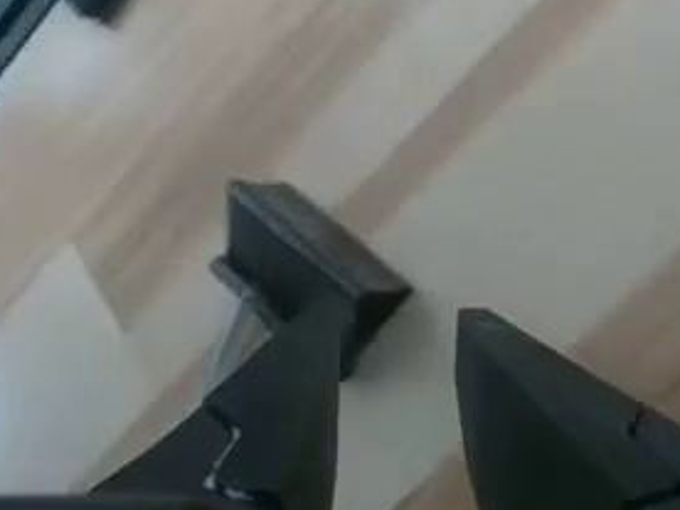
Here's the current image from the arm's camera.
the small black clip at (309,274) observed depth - 127 mm
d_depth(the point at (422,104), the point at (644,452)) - 68 mm
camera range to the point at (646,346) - 113 mm
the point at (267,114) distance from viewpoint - 152 mm
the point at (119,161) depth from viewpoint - 170 mm
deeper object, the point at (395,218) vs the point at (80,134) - the point at (80,134)
